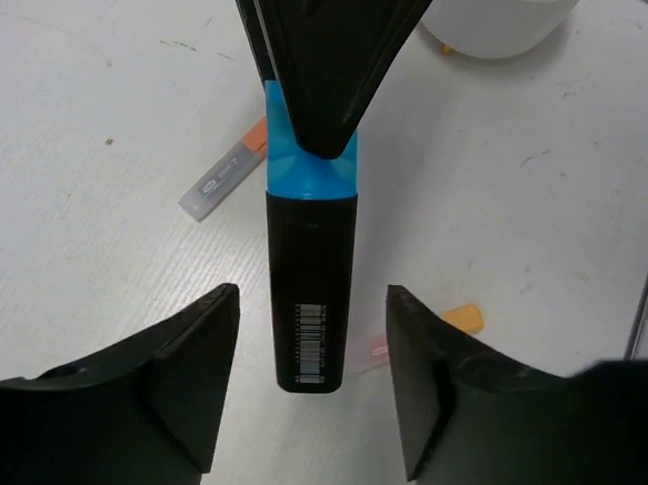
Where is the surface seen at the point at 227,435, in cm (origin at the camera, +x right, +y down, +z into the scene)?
(-7.4, 14.7, 33.0)

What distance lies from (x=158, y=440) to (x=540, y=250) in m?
0.379

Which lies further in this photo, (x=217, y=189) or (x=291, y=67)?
(x=217, y=189)

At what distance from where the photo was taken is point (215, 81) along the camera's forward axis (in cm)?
39.1

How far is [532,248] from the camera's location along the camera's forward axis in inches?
15.20

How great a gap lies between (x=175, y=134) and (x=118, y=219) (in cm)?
8.6

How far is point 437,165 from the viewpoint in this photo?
39.4 cm

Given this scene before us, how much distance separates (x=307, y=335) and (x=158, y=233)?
252 mm

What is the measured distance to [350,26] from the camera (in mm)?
104

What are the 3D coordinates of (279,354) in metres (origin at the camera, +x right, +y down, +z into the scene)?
(-0.015, 0.039, 0.151)

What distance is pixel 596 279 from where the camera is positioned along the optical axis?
0.386 metres

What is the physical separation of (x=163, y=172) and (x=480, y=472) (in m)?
0.357

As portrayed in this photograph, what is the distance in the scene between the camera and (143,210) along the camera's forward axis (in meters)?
0.360

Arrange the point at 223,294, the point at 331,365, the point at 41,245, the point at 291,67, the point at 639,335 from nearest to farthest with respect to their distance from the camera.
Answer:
1. the point at 291,67
2. the point at 223,294
3. the point at 331,365
4. the point at 41,245
5. the point at 639,335

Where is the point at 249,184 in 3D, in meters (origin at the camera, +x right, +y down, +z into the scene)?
(-0.064, -0.049, 0.374)

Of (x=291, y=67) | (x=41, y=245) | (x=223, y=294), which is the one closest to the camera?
(x=291, y=67)

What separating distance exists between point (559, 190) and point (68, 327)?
0.436 metres

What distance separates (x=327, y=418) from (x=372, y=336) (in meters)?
0.073

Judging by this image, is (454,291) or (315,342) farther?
(454,291)

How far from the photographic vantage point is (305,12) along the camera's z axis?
0.327 feet

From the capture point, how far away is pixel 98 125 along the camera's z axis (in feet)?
1.220

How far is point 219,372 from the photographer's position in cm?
12.5

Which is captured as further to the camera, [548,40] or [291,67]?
[548,40]
